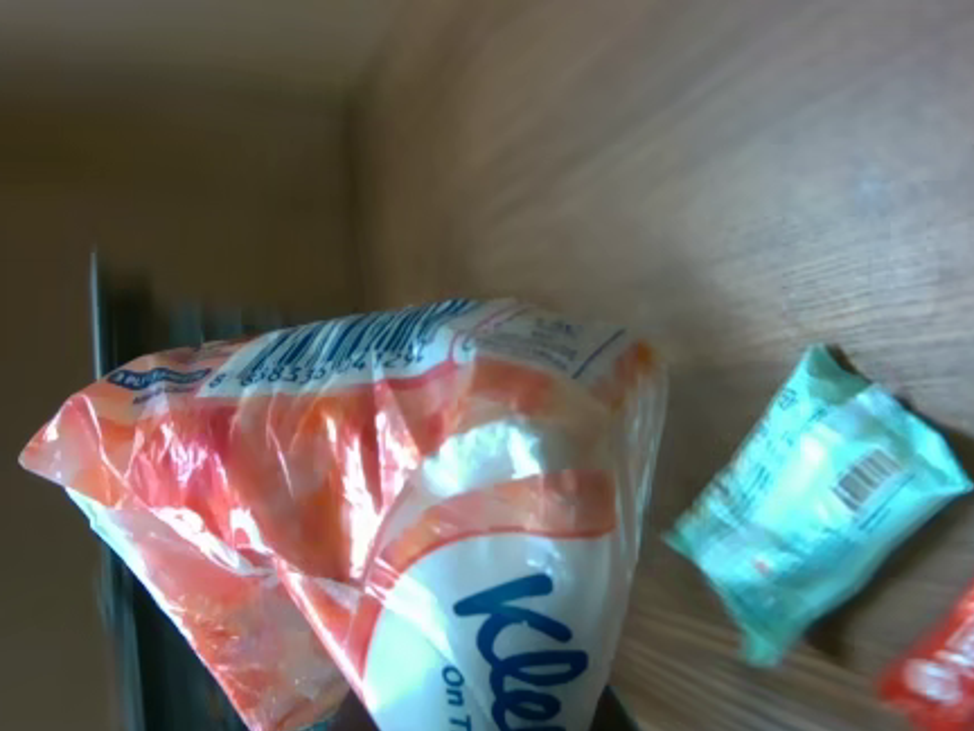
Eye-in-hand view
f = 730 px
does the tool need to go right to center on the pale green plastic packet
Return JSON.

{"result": true}

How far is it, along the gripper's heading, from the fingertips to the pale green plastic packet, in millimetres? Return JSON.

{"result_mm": 168}

